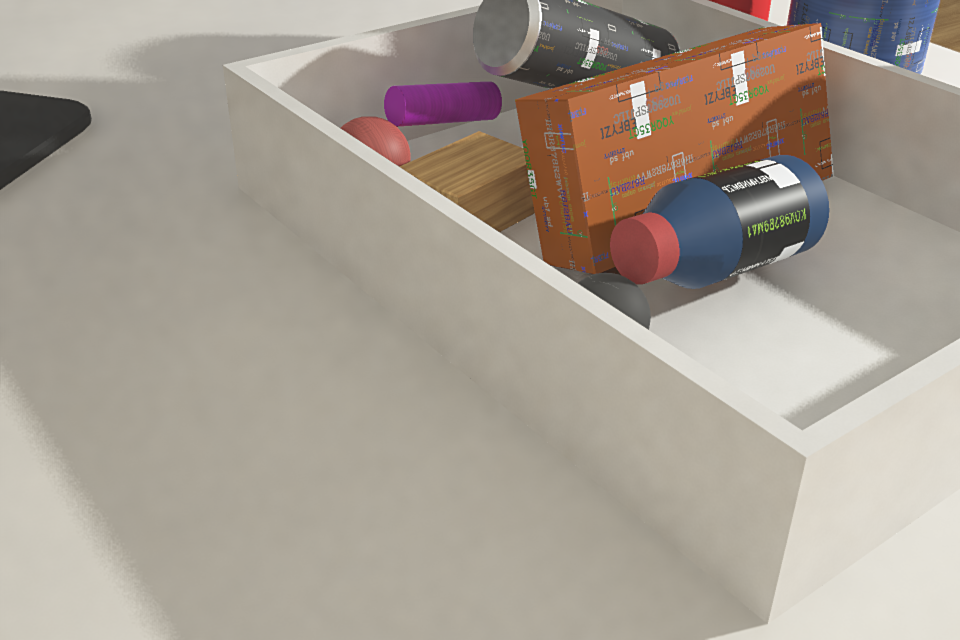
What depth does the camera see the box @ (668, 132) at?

around 54 cm

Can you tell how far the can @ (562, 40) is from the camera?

around 59 cm

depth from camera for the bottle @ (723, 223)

around 48 cm

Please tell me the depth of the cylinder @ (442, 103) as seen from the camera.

around 61 cm

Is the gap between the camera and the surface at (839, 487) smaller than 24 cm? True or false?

false

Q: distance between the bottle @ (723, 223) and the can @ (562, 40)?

around 17 cm

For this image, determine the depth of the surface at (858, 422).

around 34 cm

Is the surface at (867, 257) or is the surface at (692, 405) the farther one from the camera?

the surface at (867, 257)

